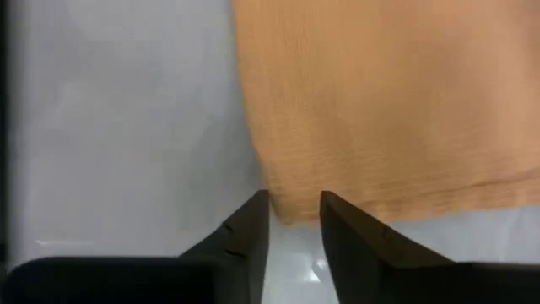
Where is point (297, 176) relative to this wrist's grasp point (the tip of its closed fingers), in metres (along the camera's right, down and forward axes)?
(0.002, -0.008, 0.013)

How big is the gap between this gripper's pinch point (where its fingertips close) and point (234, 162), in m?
0.04

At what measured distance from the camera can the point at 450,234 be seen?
128 mm

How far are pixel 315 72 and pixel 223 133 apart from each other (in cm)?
5.0

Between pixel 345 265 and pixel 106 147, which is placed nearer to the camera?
pixel 345 265

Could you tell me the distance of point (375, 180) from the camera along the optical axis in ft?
0.40

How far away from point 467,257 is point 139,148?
6.47 inches

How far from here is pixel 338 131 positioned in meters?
0.12

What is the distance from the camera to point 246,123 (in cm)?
12.5

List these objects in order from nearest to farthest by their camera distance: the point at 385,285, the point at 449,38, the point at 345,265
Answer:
the point at 385,285 < the point at 345,265 < the point at 449,38

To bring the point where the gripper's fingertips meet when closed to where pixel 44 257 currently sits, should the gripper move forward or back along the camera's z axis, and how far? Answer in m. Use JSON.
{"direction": "forward", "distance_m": 0.023}

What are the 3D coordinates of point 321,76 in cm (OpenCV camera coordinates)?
(2.3, -3.4, 12.1)

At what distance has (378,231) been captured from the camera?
7.1 centimetres

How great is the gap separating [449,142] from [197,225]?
12.2 cm

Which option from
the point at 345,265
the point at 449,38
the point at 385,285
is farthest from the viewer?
the point at 449,38

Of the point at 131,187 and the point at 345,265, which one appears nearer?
the point at 345,265

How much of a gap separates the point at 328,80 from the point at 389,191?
0.186 feet

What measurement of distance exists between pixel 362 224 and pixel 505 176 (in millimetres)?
93

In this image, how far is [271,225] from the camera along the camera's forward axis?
5.12 inches

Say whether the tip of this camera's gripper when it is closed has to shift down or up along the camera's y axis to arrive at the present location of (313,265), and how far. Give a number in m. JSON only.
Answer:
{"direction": "down", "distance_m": 0.035}

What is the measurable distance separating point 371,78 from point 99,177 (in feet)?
0.44

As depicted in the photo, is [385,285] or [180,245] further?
[180,245]

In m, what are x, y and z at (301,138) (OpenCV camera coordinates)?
(0.014, -0.006, 0.122)

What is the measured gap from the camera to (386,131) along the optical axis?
0.12 m

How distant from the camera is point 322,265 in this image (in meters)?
0.13

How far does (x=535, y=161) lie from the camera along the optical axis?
0.12 meters

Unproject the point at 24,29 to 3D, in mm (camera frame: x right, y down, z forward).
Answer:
(-111, -56, 122)
